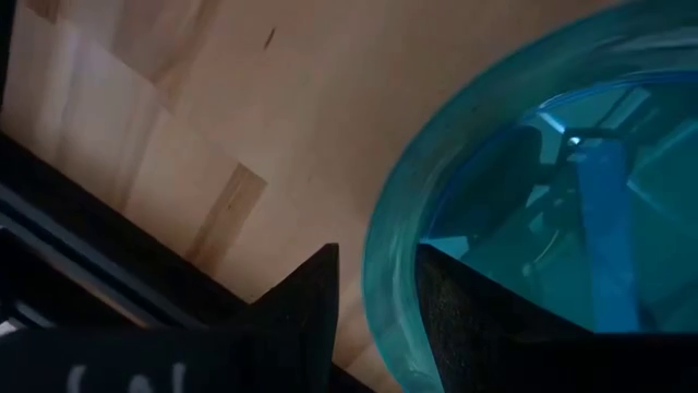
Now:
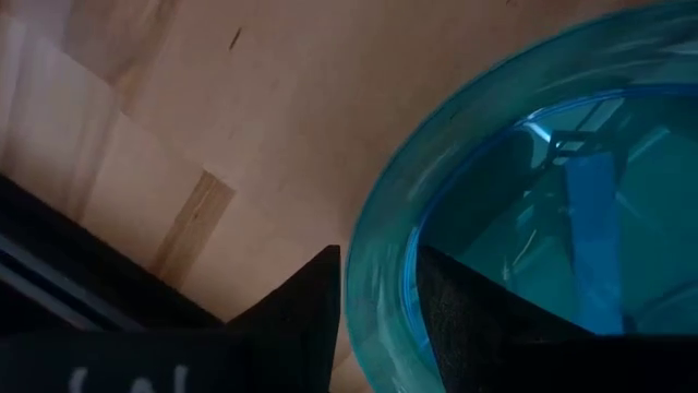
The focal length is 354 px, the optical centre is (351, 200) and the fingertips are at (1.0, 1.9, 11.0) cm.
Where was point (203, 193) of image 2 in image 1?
[236, 185]
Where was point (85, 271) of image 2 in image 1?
[129, 258]
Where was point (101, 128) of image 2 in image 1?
[145, 125]
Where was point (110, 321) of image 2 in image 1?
[153, 304]
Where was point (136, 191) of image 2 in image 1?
[175, 184]
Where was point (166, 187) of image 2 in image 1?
[202, 179]
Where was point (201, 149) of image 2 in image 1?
[235, 143]
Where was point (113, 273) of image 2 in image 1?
[154, 260]
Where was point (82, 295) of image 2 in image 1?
[127, 279]
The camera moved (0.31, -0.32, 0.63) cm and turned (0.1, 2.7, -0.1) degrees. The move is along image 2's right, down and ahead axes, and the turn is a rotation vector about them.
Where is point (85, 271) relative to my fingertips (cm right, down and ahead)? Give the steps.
In image 1: (129, 258)
Lens distortion: small
Without the rotation = (129, 258) rotated by (-0.1, -2.7, 0.1) degrees = (105, 260)
Disparity in x = 105 - 85 = 20 px
Pixels from centre = 105 - 351 = -246 px
Depth = (focal length * move right - pixels from centre * move ahead) / disparity = (354 * 0.31 - (-246) * 0.63) / 20 = (109.74 - (-154.98)) / 20 = 264.72 / 20 = 13.2 cm
Right of the camera: about -10.1 cm
Down from the camera: about 2.7 cm
From the fingertips = (right, down, depth) - fingertips = (-10.1, 2.7, 13.2) - (1.0, 1.9, 11.0) = (-11.1, 0.8, 2.2) cm
Between the fingers? no
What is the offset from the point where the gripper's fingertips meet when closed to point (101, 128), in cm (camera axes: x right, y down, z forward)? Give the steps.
In image 1: (145, 125)
Lens distortion: small
Without the rotation = (145, 125) rotated by (-0.1, -2.7, 0.1) degrees = (122, 123)
Disparity in x = 122 - 101 = 21 px
Pixels from centre = 122 - 351 = -229 px
Depth = (focal length * move right - pixels from centre * move ahead) / disparity = (354 * 0.31 - (-229) * 0.63) / 21 = (109.74 - (-144.27)) / 21 = 254.01 / 21 = 12.1 cm
Right of the camera = (x - centre x) * depth / focal length = (101 - 351) * 12.1 / 354 = -8.5 cm
Down from the camera = (y - centre y) * depth / focal length = (128 - 200) * 12.1 / 354 = -2.5 cm
From the fingertips = (right, down, depth) - fingertips = (-8.5, -2.5, 12.1) - (1.0, 1.9, 11.0) = (-9.5, -4.4, 1.1) cm
Between the fingers? no
